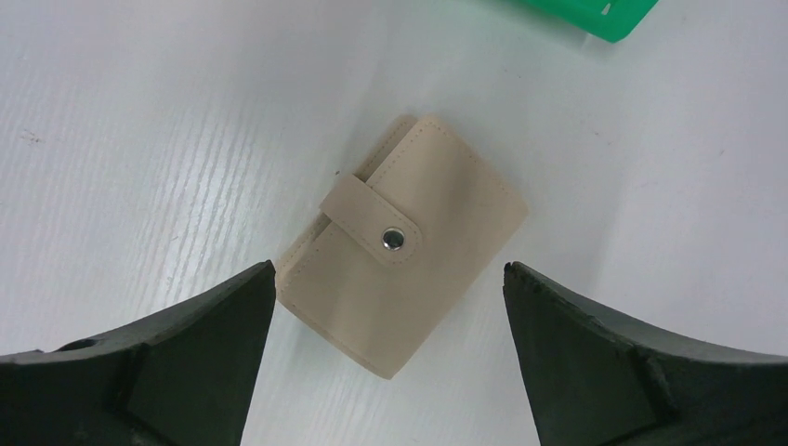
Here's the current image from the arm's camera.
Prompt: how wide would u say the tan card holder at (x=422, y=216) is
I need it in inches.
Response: Around 4.2 inches across.

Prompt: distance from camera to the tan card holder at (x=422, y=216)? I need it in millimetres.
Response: 178 millimetres, roughly.

